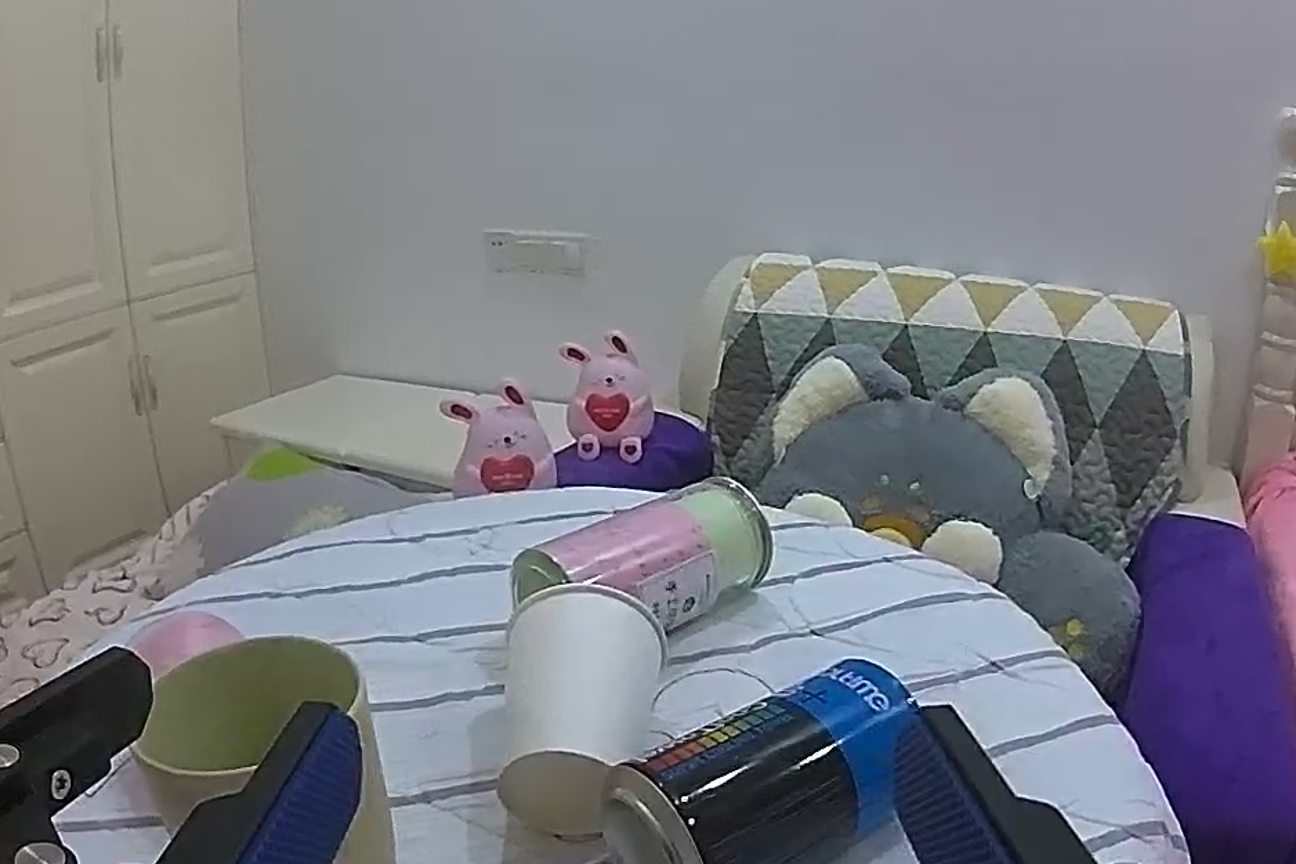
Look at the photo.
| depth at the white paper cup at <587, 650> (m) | 0.330 |
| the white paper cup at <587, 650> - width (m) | 0.055 |
